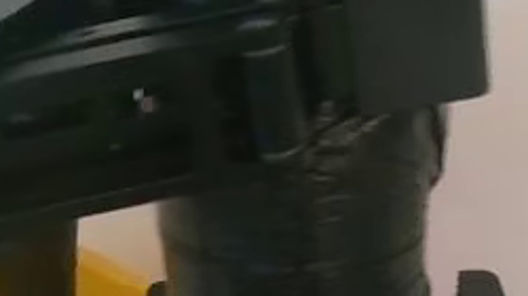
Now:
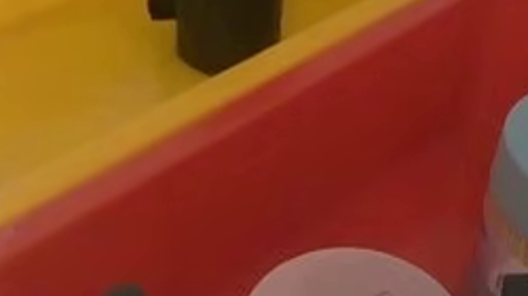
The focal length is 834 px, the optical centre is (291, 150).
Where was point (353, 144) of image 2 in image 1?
out of view
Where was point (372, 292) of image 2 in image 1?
out of view
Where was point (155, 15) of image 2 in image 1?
out of view
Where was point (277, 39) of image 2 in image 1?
out of view
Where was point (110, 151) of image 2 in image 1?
out of view
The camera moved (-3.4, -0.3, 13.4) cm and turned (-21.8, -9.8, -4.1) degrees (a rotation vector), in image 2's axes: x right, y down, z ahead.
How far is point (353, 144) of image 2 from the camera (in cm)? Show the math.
Same point in image 1: out of view, so can't triangulate
Depth by eye: about 28.8 cm
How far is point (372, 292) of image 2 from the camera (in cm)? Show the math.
Same point in image 1: out of view, so can't triangulate
Depth by eye: about 17.1 cm
